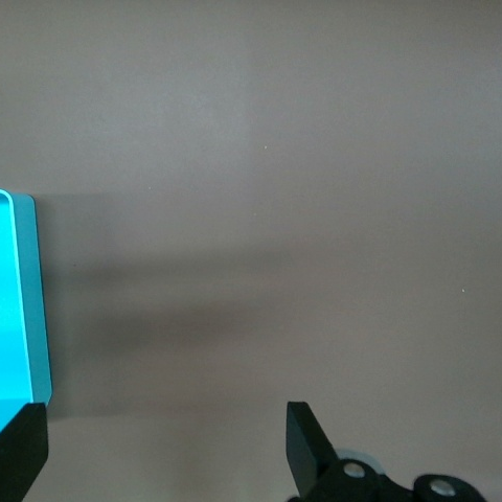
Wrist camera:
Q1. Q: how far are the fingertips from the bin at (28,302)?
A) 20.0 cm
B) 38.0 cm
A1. B)

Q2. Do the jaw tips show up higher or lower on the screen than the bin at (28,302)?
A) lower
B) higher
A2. A)

